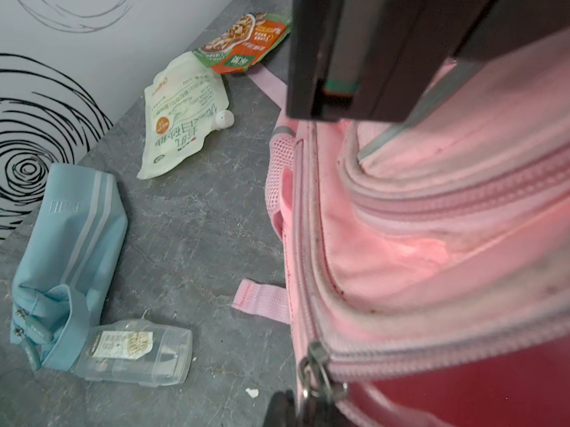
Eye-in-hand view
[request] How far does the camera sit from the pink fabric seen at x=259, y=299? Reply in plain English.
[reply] The distance from the camera to the pink fabric seen at x=259, y=299 is 30.5 centimeters.
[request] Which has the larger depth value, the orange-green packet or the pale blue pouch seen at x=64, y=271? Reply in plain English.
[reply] Of the orange-green packet and the pale blue pouch seen at x=64, y=271, the more distant from the viewpoint is the orange-green packet.
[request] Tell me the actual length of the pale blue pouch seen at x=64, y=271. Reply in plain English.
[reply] At its longest, the pale blue pouch seen at x=64, y=271 measures roughly 23.2 centimeters.
